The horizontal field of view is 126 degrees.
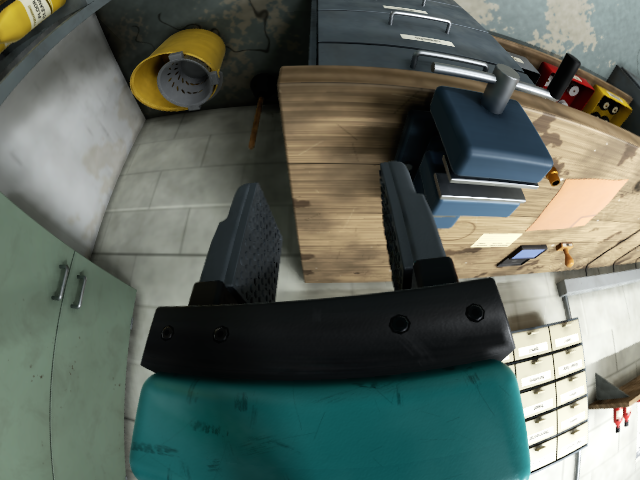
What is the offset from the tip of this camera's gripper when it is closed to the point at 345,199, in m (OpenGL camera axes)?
(0.041, 0.054, -0.368)

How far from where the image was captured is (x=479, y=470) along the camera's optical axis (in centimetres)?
3.6

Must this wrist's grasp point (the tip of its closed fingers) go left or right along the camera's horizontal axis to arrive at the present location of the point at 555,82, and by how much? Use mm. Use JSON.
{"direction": "right", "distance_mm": 229}

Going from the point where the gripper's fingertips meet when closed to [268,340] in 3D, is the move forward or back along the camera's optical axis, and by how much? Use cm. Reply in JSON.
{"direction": "back", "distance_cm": 6.6}

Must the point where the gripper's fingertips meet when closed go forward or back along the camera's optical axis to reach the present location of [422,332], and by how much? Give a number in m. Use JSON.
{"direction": "back", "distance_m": 0.072}

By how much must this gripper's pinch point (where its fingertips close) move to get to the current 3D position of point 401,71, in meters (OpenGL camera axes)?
(0.097, 0.190, -0.175)

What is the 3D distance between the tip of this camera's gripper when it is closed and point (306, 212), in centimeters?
40.8

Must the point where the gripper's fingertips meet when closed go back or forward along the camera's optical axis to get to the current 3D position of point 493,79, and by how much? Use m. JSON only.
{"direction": "forward", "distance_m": 0.073}

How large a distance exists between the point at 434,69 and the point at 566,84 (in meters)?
0.145

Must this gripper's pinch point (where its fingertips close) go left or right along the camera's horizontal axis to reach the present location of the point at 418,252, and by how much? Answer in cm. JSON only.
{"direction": "right", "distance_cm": 2.5}

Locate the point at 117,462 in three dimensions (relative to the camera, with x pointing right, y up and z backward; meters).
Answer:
(-0.628, -0.690, -0.558)

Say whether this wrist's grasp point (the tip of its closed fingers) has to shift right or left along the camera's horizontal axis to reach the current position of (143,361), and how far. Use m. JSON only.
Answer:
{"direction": "left", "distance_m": 0.051}

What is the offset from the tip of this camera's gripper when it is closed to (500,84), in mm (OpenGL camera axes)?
(161, 125, -72)

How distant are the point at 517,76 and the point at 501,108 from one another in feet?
0.125

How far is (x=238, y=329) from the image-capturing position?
0.068 meters

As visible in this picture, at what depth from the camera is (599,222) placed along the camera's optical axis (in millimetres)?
554

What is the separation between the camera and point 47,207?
27.46 inches

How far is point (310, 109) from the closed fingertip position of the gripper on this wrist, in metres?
0.239

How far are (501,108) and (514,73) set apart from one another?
39 mm

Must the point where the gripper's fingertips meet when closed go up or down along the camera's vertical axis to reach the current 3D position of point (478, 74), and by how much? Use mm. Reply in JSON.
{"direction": "up", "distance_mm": 130}
